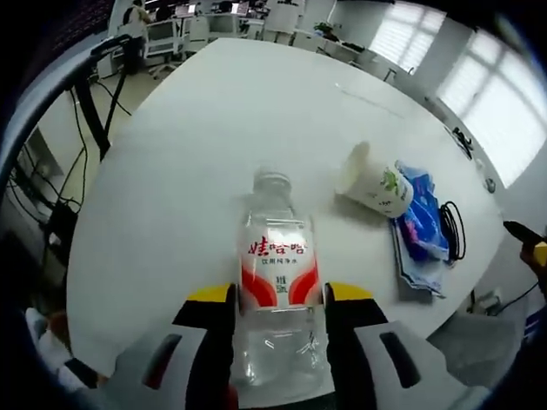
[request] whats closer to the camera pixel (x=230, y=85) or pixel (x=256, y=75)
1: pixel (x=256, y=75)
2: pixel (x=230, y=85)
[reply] 2: pixel (x=230, y=85)
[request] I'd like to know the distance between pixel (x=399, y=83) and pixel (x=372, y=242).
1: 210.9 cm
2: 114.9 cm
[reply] 1: 210.9 cm
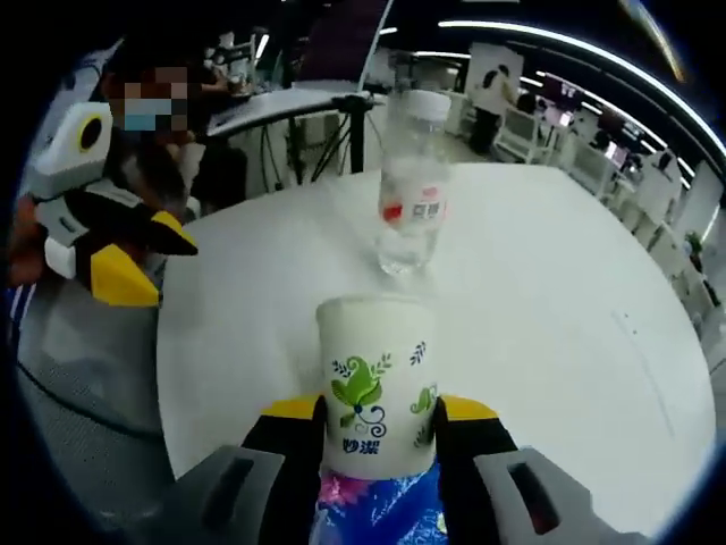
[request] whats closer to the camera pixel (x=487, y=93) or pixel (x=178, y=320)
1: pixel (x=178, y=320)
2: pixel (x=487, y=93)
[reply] 1: pixel (x=178, y=320)
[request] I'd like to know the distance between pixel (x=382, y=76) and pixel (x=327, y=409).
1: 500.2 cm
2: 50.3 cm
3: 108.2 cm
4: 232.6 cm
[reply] 1: 500.2 cm
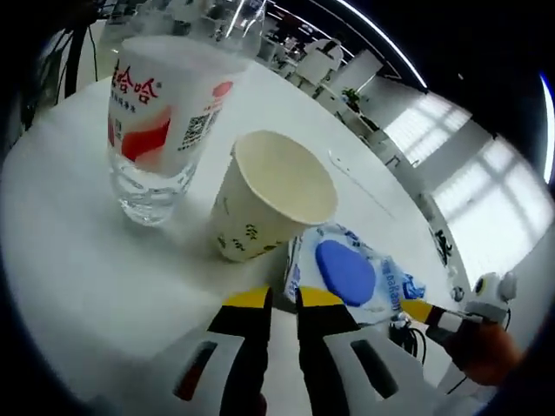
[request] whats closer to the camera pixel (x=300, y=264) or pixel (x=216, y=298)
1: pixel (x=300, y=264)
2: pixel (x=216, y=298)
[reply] 2: pixel (x=216, y=298)
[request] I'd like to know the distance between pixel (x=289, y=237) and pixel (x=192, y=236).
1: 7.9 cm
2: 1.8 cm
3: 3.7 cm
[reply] 1: 7.9 cm
